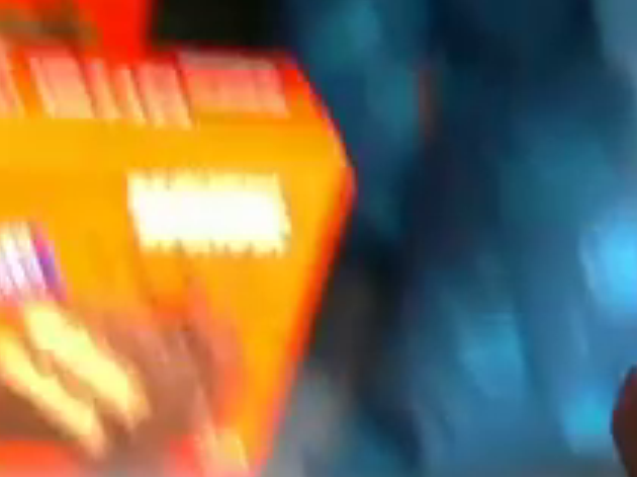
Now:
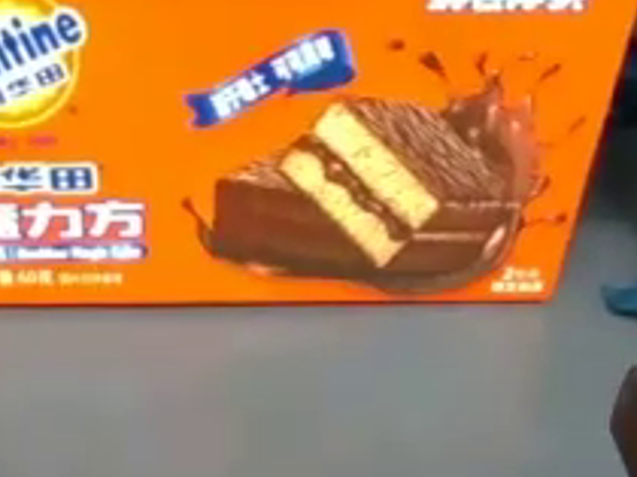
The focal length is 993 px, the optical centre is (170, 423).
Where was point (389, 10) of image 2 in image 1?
[94, 229]
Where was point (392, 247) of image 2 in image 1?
[101, 427]
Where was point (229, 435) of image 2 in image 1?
out of view
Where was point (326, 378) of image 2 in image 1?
out of view
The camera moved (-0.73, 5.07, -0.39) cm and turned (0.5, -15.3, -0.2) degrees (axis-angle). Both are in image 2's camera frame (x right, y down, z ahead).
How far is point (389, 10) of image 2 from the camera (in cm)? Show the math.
Same point in image 1: (94, 229)
Lens distortion: small
Corrected for the turn = (94, 229) rotated by (-0.5, 15.3, 0.2) degrees = (362, 235)
Shift in y = 235 − 10 = 225 px
Pixels from centre = 235 − 423 = -188 px
Depth = (focal length × move down − pixels from centre × move ahead) / shift = (993 × 5.07 − (-188) × (-0.39)) / 225 = (5034.51 − 73.32) / 225 = 4961.19 / 225 = 22.0 cm
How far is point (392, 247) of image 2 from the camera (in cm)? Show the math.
Same point in image 1: (101, 427)
Lens distortion: small
Corrected for the turn = (101, 427) rotated by (-0.5, 15.3, 0.2) degrees = (369, 436)
Shift in y = 436 − 247 = 189 px
Pixels from centre = 436 − 423 = 13 px
Depth = (focal length × move down − pixels from centre × move ahead) / shift = (993 × 5.07 − 13 × (-0.39)) / 189 = (5034.51 − (-5.07)) / 189 = 5039.58 / 189 = 26.7 cm
